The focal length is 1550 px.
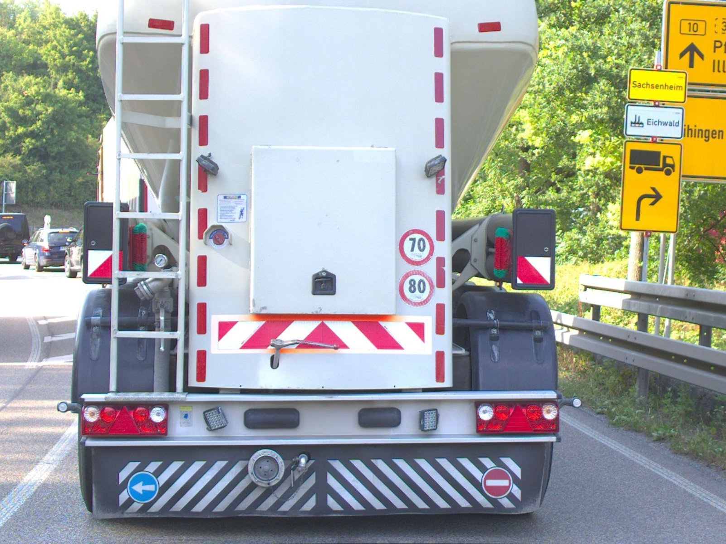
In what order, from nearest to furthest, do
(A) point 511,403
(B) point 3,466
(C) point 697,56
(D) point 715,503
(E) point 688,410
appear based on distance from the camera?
(A) point 511,403
(D) point 715,503
(B) point 3,466
(E) point 688,410
(C) point 697,56

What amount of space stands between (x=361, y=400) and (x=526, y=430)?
217cm

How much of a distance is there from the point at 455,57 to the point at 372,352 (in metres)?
1.64

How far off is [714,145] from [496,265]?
9083 mm

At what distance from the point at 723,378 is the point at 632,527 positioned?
3.37 meters

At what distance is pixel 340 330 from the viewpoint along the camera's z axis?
7.80 metres

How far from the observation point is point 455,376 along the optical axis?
7.89 metres

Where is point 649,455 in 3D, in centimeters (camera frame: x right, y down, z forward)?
(208, 133, 1129)

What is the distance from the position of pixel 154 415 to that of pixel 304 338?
841 mm

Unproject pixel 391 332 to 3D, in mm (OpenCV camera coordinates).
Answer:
(141, 304, 7807)

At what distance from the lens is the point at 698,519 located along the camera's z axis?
8651mm

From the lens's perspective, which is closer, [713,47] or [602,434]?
[602,434]

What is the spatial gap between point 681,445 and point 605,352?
3.41 meters

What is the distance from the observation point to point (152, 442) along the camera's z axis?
25.1 ft

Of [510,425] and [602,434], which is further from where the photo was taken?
[602,434]

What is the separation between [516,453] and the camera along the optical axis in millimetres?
7849

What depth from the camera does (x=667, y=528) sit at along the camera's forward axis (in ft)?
27.8

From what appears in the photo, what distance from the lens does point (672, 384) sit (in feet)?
45.0

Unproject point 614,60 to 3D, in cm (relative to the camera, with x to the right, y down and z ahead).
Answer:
(387, -323, 2389)

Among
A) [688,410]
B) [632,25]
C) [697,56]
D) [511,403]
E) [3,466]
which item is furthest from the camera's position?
[632,25]

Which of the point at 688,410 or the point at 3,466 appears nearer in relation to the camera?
the point at 3,466

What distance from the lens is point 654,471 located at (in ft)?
34.5

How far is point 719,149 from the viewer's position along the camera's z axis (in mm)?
17084
